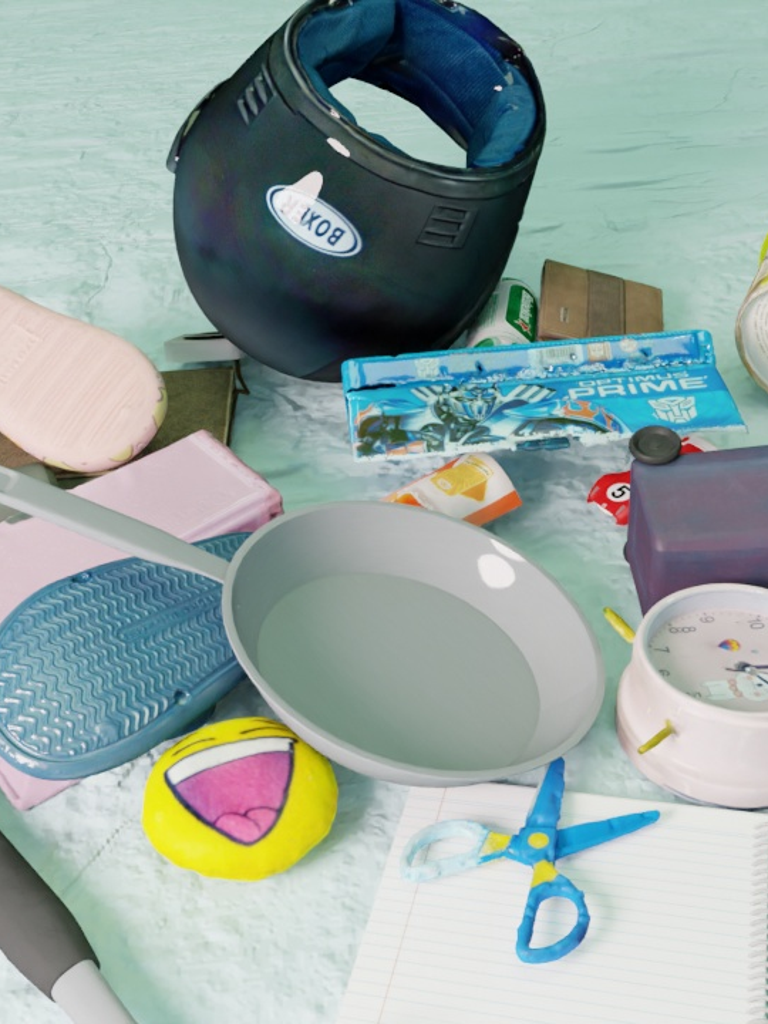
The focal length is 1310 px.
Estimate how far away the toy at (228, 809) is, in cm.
63.0
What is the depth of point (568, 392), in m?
0.812
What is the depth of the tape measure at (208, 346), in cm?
101.8
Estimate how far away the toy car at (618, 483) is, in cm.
84.2
